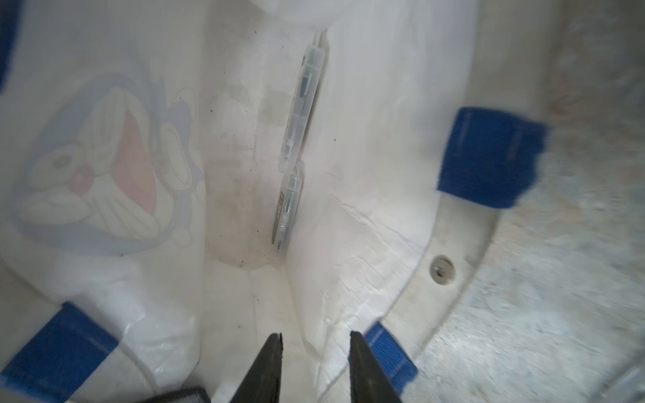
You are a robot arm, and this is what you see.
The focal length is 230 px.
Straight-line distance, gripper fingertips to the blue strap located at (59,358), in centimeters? 15.0
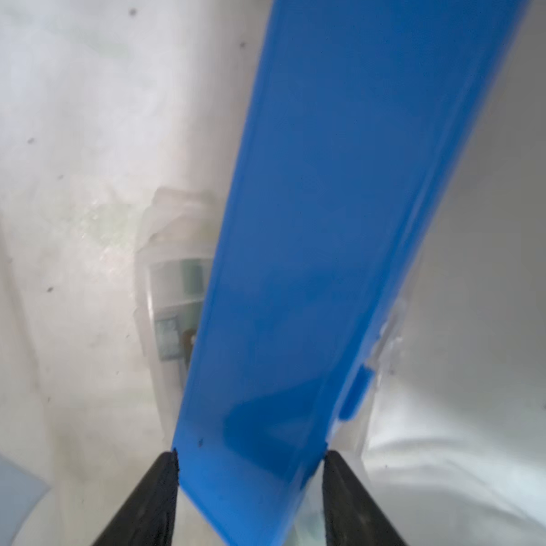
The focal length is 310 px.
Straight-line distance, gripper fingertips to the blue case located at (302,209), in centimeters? 7.2
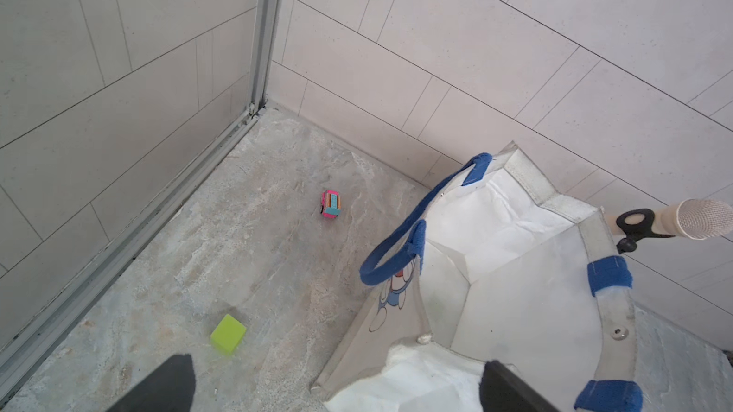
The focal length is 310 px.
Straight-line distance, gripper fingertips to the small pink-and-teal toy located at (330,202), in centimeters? 41.6
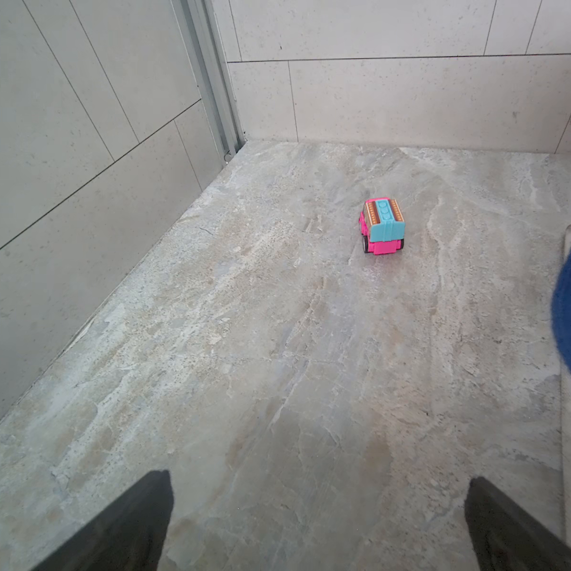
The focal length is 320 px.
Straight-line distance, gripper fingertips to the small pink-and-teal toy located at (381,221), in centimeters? 16.9
